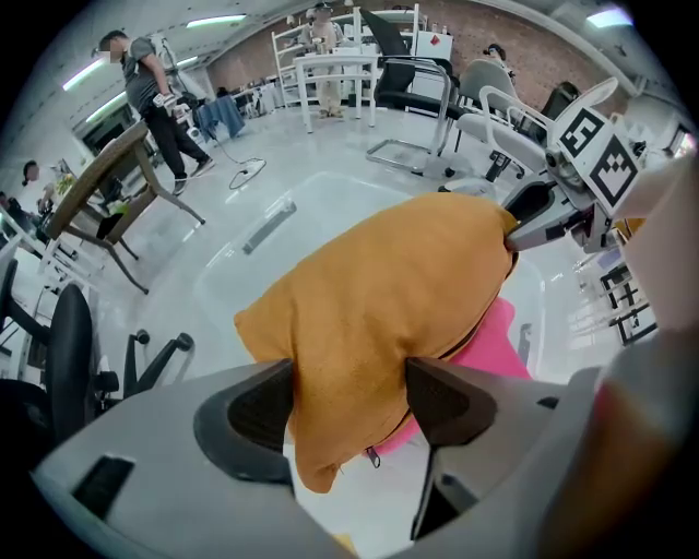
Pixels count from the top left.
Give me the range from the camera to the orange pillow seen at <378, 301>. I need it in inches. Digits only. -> 3.4
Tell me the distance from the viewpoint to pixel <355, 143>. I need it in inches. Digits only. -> 47.2
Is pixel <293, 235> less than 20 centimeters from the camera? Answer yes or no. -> no
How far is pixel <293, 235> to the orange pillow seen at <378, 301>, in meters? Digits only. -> 0.398
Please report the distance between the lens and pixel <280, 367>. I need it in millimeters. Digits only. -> 67
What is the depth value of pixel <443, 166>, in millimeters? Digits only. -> 998
